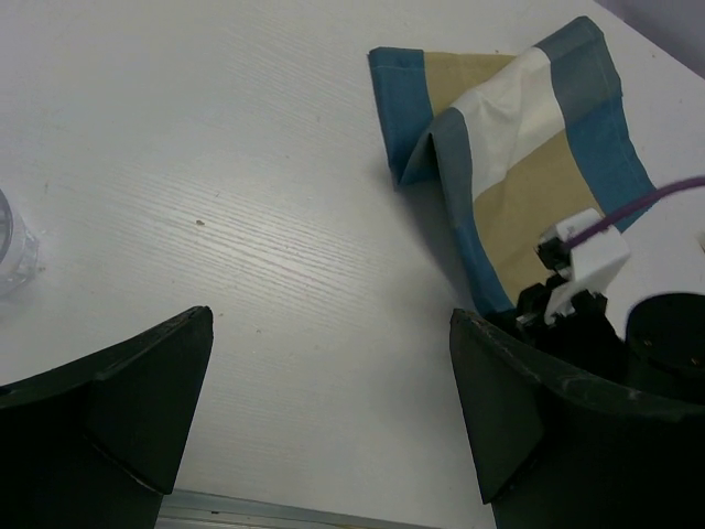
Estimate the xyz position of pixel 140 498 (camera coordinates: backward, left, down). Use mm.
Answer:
(-99, 47, 53)

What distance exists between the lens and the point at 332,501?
1.233 feet

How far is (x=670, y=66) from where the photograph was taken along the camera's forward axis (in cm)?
64.6

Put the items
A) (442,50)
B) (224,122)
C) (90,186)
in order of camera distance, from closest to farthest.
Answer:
(90,186) < (224,122) < (442,50)

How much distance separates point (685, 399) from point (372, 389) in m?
0.237

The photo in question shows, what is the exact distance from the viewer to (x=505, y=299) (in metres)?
0.461

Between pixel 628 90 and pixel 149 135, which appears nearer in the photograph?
pixel 149 135

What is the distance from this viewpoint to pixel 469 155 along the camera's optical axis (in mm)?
419

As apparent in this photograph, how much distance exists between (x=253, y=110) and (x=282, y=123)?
2.8cm

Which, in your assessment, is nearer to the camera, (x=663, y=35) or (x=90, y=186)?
(x=90, y=186)

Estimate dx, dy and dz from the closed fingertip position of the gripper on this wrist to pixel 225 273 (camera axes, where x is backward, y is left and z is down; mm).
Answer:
(-218, 96, -12)

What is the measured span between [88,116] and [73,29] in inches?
2.93

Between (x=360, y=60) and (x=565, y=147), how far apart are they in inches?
10.93

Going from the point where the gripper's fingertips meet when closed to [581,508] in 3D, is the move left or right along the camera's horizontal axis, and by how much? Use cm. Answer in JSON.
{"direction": "right", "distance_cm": 4.4}

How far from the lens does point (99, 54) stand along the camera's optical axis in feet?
1.161

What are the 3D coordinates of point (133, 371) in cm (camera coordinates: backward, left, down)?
(-9.6, 4.7, 2.3)

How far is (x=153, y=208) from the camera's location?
354 mm

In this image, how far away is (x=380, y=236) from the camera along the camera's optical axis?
425 mm

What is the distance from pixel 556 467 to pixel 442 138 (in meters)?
0.348

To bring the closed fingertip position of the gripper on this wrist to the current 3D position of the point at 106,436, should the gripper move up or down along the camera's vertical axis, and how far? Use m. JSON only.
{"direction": "down", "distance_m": 0.017}

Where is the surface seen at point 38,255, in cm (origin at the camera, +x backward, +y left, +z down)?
(-32.1, 23.0, -1.0)

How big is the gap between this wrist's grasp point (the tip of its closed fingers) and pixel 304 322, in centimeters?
24.2

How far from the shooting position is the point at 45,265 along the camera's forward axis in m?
0.322

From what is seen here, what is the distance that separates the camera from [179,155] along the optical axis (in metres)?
0.367

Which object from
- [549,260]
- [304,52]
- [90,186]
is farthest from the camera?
[304,52]

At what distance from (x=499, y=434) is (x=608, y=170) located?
575mm

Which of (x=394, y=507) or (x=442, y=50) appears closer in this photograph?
(x=394, y=507)
